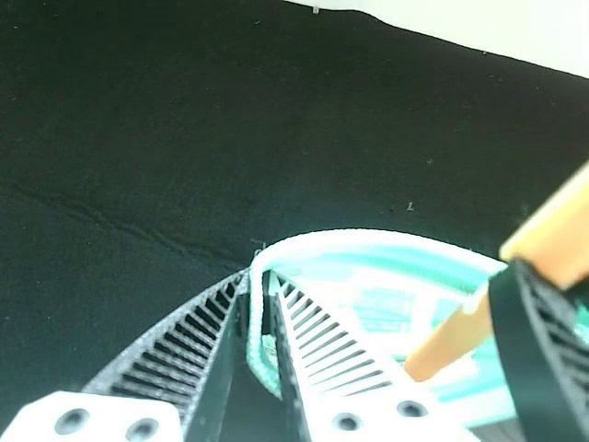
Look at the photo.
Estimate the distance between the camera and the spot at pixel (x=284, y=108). 33.7 cm.
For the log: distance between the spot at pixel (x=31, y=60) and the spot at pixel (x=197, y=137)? 16.5 cm.
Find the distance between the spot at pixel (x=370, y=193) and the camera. 31.2 cm.
